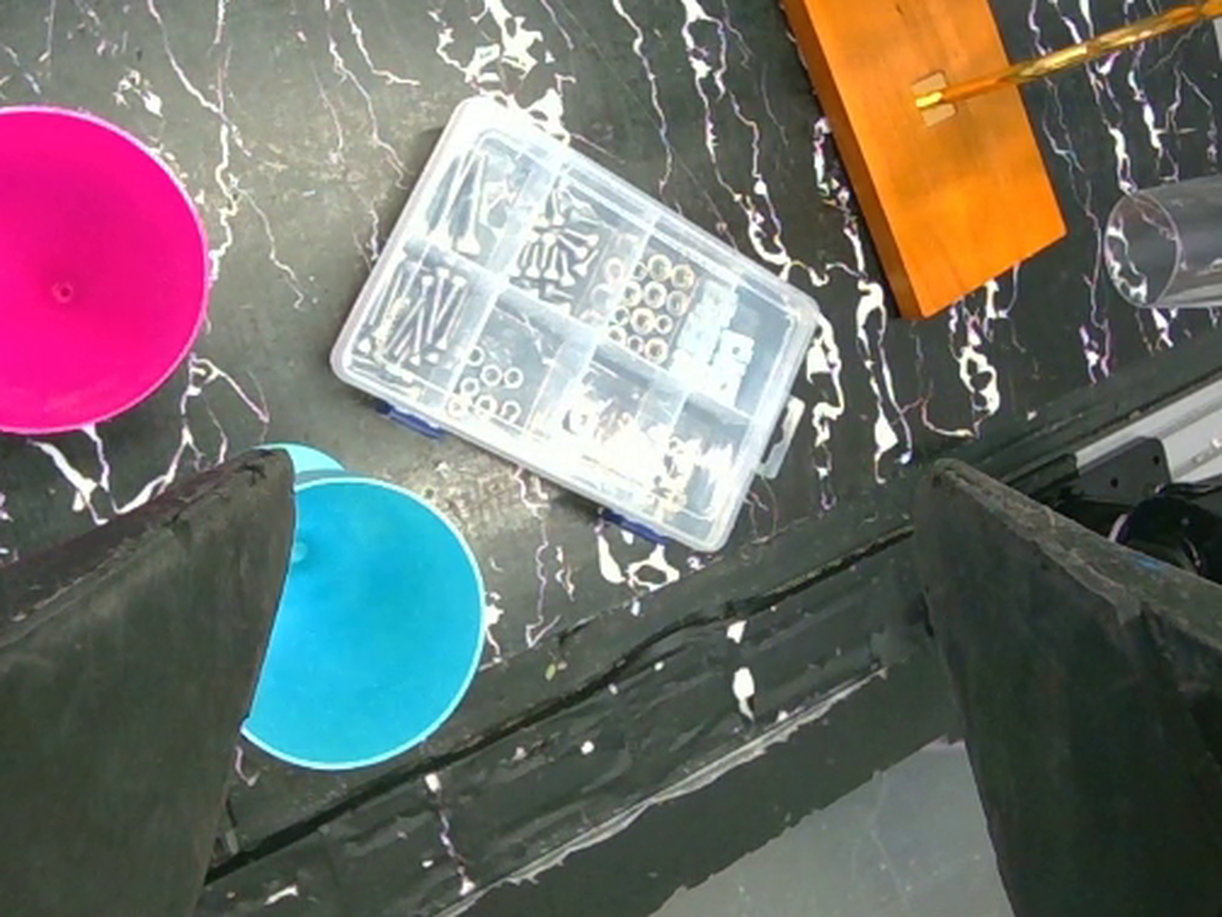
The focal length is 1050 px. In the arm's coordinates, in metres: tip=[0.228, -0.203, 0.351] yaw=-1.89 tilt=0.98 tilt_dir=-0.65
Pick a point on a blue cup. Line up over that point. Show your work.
Blue cup: at (381, 605)
Spot straight below the gripper: (275, 417)
Gap right in the picture ≈ 0.020 m
Gap up in the picture ≈ -0.061 m
Picture right, in the arm's axes = (cos(yaw), sin(yaw)) = (cos(-1.89), sin(-1.89)) = (-0.314, -0.949)
Picture up, in the arm's axes = (-sin(yaw), cos(yaw)) = (0.949, -0.314)
Move = gap right × picture right + gap up × picture up = 0.020 × (-0.314, -0.949) + (-0.061) × (0.949, -0.314) = (-0.064, 0.000) m
Target = tip + move = (0.228, -0.203) + (-0.064, 0.000) = (0.164, -0.203) m
Distance to move = √((-0.064)² + 0.000²) = 0.064 m
Lined up already (within 0.02 m)? 0.064 ≥ 0.02, so no
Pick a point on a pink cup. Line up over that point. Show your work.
Pink cup: at (32, 236)
Spot straight below the gripper: (275, 417)
Gap right in the picture ≈ -0.087 m
Gap up in the picture ≈ 0.059 m
Picture right, in the arm's axes = (cos(yaw), sin(yaw)) = (cos(-1.89), sin(-1.89)) = (-0.314, -0.949)
Picture up, in the arm's axes = (-sin(yaw), cos(yaw)) = (0.949, -0.314)
Move = gap right × picture right + gap up × picture up = -0.087 × (-0.314, -0.949) + 0.059 × (0.949, -0.314) = (0.083, 0.064) m
Target = tip + move = (0.228, -0.203) + (0.083, 0.064) = (0.311, -0.139) m
Distance to move = √(0.083² + 0.064²) = 0.105 m
Lined up already (within 0.02 m)? 0.105 ≥ 0.02, so no
